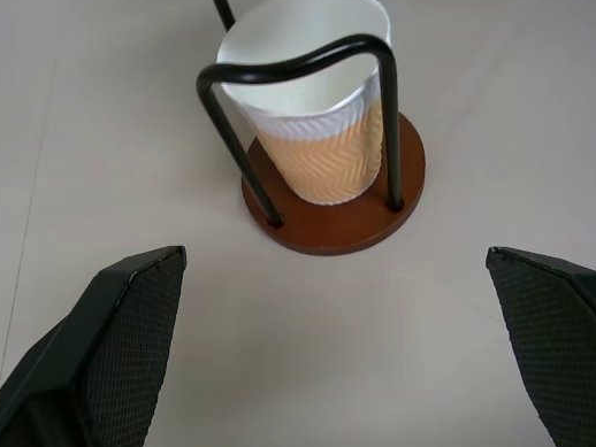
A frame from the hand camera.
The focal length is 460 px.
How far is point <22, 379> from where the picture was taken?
5.9 centimetres
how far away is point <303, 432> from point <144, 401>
14.4 centimetres
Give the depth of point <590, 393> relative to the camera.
7.0 centimetres
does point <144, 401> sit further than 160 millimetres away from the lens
No
